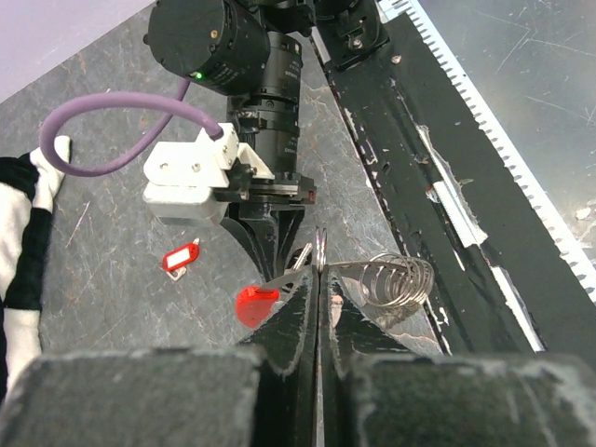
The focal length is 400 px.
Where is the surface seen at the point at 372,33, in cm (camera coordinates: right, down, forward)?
(8.6, -21.7, 45.5)

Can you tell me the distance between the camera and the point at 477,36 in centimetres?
40.7

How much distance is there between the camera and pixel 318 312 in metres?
0.102

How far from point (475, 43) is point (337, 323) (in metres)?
0.416

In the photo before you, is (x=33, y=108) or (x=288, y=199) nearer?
(x=288, y=199)

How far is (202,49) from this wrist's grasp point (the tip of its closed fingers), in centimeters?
15.6

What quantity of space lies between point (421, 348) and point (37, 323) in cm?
47.6

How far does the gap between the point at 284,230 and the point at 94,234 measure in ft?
1.087

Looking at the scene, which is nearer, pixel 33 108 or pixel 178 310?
pixel 178 310

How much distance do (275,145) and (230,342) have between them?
211mm

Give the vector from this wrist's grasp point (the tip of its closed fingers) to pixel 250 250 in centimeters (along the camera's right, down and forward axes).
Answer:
(-4.6, 0.3, 18.3)

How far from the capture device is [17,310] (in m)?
0.510

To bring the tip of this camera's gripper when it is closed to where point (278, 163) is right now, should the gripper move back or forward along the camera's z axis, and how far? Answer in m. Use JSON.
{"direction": "forward", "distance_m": 0.151}

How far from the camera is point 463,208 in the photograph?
34.9 centimetres

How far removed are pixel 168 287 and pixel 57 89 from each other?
49.2 cm

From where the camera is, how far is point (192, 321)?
0.433 m

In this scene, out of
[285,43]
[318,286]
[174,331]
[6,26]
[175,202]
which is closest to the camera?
[318,286]

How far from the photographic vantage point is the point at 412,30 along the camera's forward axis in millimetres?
443

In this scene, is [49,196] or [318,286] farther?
[49,196]

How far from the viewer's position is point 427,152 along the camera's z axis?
384 millimetres

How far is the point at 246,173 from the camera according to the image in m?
0.234

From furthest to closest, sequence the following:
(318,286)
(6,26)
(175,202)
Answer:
1. (6,26)
2. (175,202)
3. (318,286)

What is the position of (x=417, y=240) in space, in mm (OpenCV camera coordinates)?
(109, 16, 360)

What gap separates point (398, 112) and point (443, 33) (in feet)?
0.348

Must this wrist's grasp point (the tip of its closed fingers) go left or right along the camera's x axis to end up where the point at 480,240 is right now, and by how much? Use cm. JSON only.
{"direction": "right", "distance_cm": 14.7}

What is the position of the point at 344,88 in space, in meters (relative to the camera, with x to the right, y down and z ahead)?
(0.053, -0.155, 0.459)

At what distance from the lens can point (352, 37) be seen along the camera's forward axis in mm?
466
